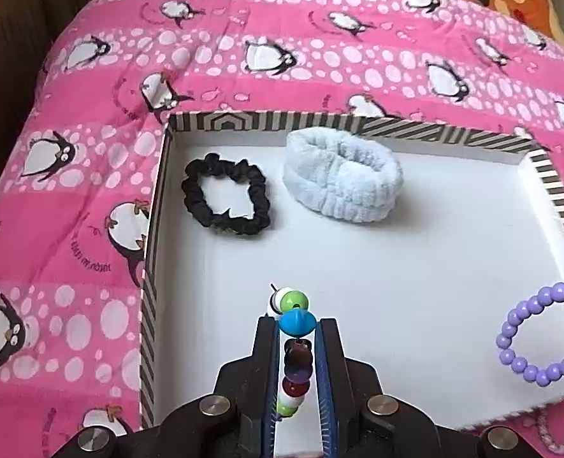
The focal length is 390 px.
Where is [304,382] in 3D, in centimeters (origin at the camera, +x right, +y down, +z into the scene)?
(0.7, 5.1, 12.4)

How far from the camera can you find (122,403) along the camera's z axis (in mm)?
194

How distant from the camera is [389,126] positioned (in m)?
0.29

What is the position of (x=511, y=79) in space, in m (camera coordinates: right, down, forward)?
(0.280, -0.187, 0.399)

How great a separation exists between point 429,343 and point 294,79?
0.26 metres

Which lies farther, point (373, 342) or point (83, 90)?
point (83, 90)

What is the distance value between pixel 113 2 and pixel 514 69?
19.75 inches

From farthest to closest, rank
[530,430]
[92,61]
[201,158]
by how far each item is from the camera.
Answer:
[92,61], [201,158], [530,430]

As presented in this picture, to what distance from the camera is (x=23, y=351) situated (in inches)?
7.73

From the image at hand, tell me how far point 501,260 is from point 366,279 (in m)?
0.12

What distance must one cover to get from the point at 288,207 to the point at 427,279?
0.11m

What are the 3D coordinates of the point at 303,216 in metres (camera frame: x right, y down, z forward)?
(0.015, -0.009, 0.273)

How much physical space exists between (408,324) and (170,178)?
0.19m

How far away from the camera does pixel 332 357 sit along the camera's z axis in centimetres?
9.7

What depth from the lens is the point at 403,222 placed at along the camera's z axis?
0.921 feet

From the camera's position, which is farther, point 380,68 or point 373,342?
point 380,68

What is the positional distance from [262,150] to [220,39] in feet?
0.52

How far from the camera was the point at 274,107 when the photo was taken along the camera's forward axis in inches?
13.13

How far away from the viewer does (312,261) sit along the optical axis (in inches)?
10.06

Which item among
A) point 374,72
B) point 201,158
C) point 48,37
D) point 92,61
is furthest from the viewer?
point 48,37

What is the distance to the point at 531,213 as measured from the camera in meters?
0.31

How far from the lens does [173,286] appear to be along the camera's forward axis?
23.2 centimetres

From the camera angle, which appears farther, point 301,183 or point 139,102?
point 139,102
